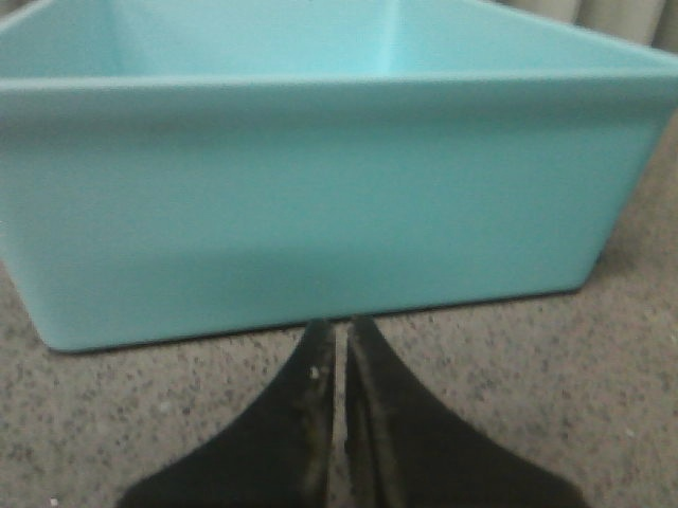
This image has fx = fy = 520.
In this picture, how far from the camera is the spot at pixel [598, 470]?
approx. 16.3 cm
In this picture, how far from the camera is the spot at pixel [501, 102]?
approx. 16.2 cm
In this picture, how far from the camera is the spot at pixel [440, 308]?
approx. 22.1 cm
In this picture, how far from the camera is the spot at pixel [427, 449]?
approx. 6.3 cm
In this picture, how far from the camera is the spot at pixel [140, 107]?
approx. 13.6 cm
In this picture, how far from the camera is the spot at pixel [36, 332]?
approx. 19.5 cm
